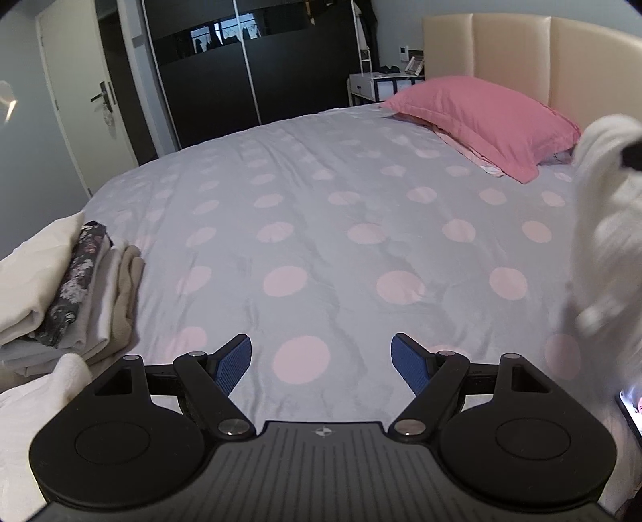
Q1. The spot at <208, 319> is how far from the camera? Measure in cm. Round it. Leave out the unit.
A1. 42

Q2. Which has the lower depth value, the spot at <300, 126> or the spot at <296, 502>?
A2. spot at <296, 502>

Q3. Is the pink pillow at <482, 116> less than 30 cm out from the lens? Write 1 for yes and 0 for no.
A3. 0

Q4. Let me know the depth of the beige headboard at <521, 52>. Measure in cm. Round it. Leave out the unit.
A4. 71

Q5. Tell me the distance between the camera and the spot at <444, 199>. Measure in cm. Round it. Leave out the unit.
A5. 58

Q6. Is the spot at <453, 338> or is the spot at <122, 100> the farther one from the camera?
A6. spot at <122, 100>

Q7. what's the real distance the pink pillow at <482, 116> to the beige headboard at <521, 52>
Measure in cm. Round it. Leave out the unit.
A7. 46

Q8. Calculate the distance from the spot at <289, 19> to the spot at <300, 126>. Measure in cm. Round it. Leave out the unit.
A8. 104

